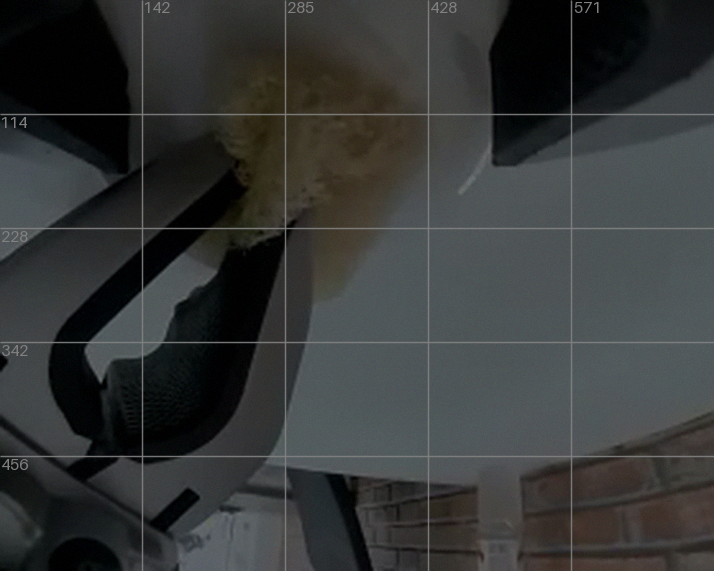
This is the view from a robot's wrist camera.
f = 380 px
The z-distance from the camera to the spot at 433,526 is 75.0 centimeters.
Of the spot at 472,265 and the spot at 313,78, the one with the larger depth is the spot at 472,265.
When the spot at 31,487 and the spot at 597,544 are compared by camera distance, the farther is the spot at 597,544.
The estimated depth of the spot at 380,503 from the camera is 103.8 centimeters.
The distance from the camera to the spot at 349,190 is 12.8 centimeters.
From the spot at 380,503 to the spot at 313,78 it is 116.6 centimeters.
